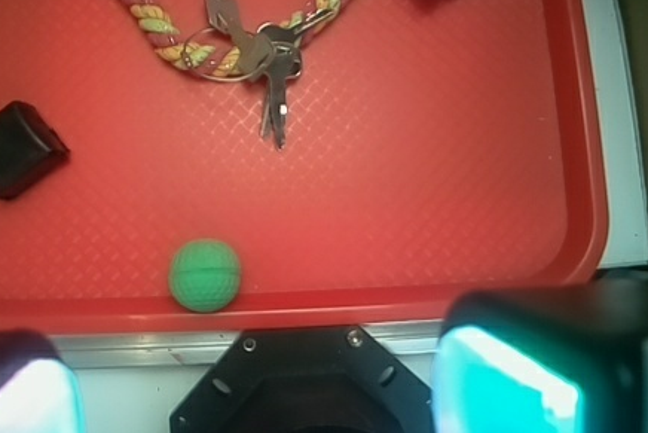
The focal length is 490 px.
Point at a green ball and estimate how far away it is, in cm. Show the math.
Position in the image: (205, 274)
Opposite edges: (168, 276), (240, 276)
Apparent size = 240 - 168 = 72 px
Actual size ~ 3.9 cm
Distance from the camera = focal length * actual size / apparent size = 490 * 3.9 / 72 = 26.5 cm
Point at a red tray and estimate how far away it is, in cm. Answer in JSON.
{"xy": [584, 122], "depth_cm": 29.2}
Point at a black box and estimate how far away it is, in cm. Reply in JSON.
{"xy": [12, 146], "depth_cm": 27.8}
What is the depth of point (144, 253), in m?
0.294
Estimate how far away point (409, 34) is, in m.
0.306
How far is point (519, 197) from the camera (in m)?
0.300
